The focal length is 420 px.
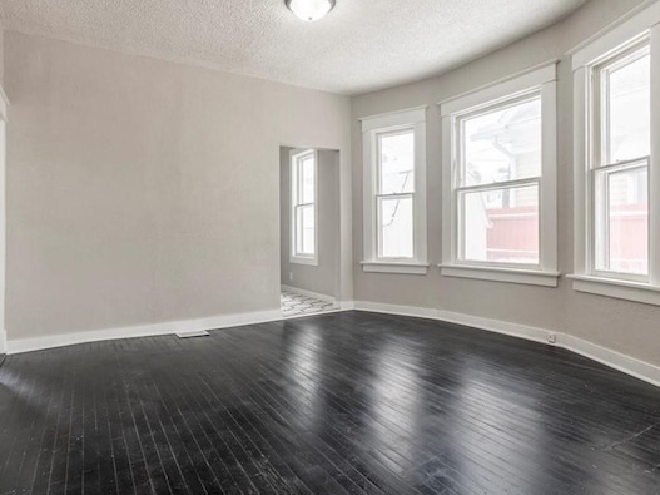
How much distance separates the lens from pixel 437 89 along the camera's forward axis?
201 inches

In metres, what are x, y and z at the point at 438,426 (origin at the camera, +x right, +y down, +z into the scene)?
(0.61, 1.01, 2.42)

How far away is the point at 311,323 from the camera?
5.04 meters

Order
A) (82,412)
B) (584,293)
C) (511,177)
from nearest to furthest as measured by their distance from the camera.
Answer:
(82,412), (584,293), (511,177)

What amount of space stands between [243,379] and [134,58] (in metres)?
3.50

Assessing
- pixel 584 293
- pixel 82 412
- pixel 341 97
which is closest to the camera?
pixel 82 412

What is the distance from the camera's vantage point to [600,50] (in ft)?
11.1

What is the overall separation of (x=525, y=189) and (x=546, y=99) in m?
0.88

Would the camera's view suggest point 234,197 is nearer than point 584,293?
No

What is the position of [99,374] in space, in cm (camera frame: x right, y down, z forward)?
(-182, 99, 329)

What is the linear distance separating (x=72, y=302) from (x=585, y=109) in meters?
5.07

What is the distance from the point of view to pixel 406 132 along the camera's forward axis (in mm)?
5467

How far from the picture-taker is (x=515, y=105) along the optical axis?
4361 millimetres

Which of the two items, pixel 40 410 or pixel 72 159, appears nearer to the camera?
pixel 40 410

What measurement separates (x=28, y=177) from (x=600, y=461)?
4.81m

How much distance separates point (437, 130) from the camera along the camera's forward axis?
201 inches

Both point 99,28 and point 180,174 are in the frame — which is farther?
point 180,174

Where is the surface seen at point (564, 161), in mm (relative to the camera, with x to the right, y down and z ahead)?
(2159, -801, 3874)

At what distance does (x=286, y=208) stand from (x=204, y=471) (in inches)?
234

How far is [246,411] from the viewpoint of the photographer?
103 inches

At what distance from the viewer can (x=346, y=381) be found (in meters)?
3.13

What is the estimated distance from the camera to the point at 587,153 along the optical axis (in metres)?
3.59

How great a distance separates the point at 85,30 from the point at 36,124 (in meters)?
1.00
